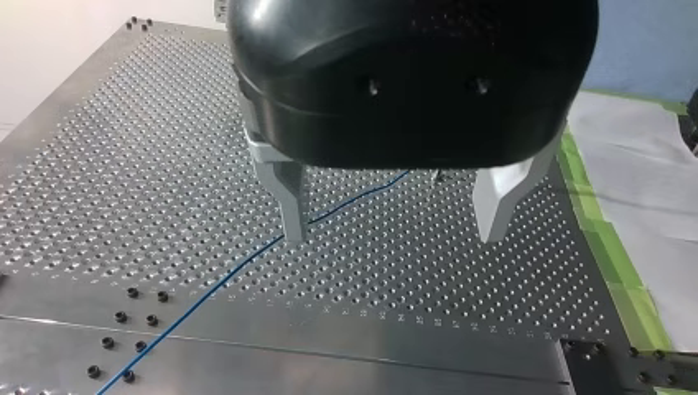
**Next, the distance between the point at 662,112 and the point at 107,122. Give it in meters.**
About 1.022 m.

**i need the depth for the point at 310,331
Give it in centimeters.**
About 50.4 cm.

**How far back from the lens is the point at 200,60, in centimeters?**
About 90.3 cm.

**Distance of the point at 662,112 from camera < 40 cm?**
No.

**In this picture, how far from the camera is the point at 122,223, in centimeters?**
About 58.1 cm.

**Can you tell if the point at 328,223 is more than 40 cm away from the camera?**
Yes.

